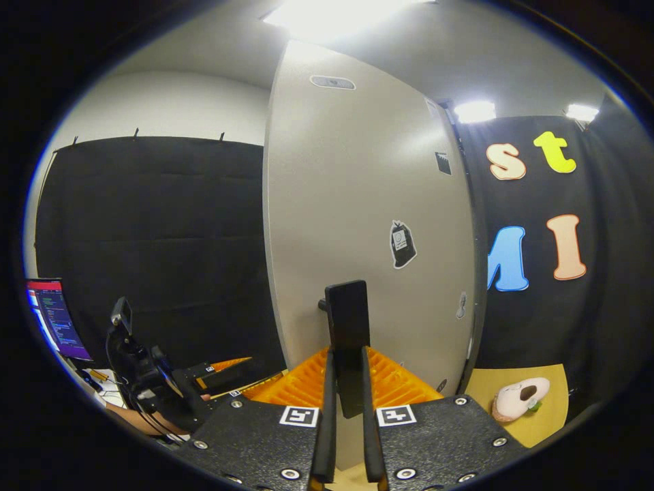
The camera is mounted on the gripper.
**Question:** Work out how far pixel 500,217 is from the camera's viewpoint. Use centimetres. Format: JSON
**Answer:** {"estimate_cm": 68.3}

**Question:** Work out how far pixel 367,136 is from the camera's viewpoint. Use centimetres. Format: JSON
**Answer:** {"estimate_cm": 19.8}

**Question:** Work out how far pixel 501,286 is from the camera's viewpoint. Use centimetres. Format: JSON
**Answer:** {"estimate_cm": 65.5}

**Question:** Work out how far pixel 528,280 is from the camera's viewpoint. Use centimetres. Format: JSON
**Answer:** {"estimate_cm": 57.3}

